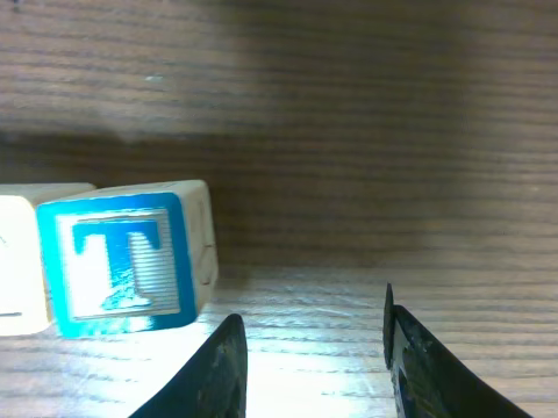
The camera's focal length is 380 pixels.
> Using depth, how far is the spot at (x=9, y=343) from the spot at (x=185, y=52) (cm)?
9.9 cm
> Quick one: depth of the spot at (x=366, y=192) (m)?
0.110 m
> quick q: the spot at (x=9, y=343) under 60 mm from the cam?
no
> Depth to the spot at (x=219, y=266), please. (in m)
0.113 m
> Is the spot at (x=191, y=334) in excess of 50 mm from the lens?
yes
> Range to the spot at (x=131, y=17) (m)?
0.103 m
